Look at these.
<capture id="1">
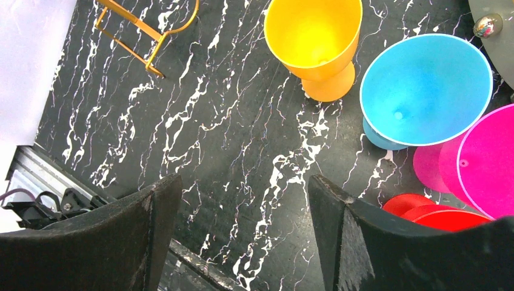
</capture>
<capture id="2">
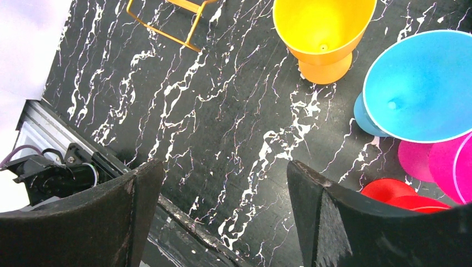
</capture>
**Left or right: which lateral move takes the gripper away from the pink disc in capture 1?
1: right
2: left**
2

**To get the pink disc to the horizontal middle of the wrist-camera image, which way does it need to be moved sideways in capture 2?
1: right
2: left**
2

